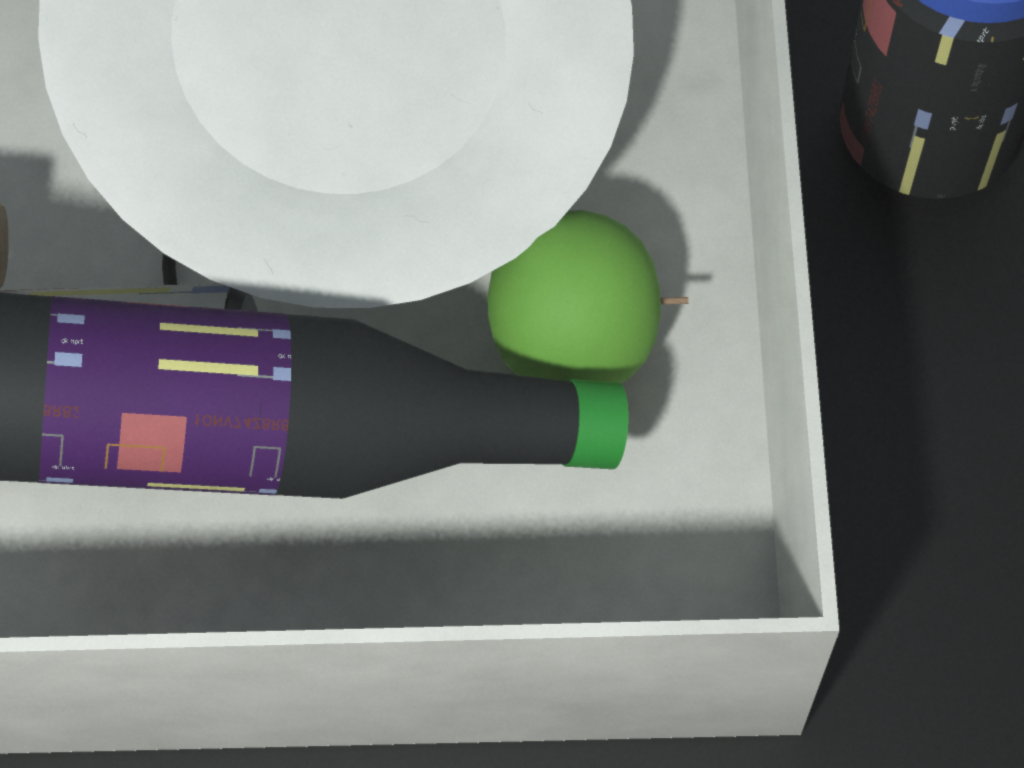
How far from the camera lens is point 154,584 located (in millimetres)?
700

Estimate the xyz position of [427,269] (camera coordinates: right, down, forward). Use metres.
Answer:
(-0.030, -0.040, 0.675)

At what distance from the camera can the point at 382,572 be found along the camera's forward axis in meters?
0.698

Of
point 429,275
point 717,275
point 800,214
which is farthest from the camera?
point 717,275

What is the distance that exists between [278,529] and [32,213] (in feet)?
0.561

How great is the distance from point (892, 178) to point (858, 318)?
2.25 inches

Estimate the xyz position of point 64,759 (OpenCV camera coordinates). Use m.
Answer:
(-0.157, 0.132, 0.679)

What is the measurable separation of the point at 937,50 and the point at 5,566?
380mm

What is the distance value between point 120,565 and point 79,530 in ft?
0.070

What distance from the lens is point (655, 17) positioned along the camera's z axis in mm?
793

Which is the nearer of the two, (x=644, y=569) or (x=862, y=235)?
(x=644, y=569)

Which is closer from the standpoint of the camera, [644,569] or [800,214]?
[800,214]

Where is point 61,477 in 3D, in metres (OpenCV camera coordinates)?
(-0.142, 0.029, 0.609)

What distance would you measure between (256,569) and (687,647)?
0.193m

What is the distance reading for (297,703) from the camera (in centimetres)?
62.5

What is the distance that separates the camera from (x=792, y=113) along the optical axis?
635 mm

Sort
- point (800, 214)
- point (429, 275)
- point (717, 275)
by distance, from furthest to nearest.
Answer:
point (717, 275), point (429, 275), point (800, 214)

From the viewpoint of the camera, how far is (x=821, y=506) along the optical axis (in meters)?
0.577

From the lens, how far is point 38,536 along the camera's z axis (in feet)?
2.328

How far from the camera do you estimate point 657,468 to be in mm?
710

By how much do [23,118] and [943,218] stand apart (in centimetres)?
37.1

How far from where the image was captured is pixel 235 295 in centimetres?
68.1

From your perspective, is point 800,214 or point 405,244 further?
point 405,244
